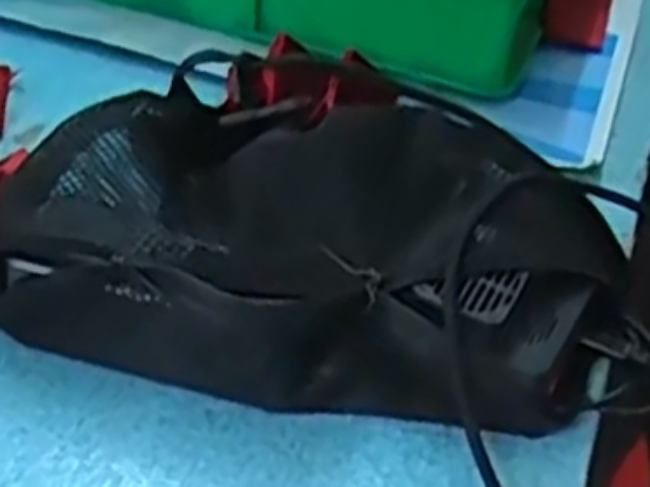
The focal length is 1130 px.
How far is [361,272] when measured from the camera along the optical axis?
0.47 metres

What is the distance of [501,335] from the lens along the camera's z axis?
1.504 ft

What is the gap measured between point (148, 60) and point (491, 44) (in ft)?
0.68

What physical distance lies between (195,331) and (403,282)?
0.09 m

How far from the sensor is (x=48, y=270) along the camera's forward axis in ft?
1.53

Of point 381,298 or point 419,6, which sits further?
point 419,6

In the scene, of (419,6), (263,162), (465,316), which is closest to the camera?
(465,316)

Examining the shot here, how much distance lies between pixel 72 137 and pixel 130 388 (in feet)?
0.38

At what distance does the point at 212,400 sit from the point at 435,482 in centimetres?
10.0

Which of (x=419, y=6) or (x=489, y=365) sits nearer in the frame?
(x=489, y=365)

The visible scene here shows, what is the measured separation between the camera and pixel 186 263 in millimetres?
456

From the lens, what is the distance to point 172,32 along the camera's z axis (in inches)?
27.92

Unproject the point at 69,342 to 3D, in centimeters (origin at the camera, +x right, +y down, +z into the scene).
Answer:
(-11.0, 4.3, 48.5)

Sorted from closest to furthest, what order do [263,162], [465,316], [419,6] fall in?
[465,316]
[263,162]
[419,6]

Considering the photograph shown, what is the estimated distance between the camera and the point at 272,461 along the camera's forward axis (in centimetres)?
46.3

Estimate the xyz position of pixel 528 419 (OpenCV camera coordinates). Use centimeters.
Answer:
(8.6, 7.4, 47.5)

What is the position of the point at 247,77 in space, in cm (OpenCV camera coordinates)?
(-3.6, -7.6, 52.5)

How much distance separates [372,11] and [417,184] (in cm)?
19.4

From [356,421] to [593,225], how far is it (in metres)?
0.15

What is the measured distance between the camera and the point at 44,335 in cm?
48.6

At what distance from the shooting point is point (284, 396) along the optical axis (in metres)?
0.48

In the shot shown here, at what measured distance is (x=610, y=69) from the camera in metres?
0.75
